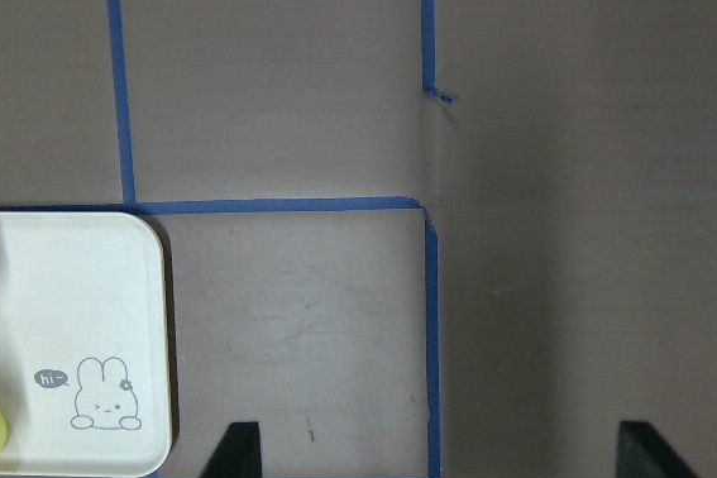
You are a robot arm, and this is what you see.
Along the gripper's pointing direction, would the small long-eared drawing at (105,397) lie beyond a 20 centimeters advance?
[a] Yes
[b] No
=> a
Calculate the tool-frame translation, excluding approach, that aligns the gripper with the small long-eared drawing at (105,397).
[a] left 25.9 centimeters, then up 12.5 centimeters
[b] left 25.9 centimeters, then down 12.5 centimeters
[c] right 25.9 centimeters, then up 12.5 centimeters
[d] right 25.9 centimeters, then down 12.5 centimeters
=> b
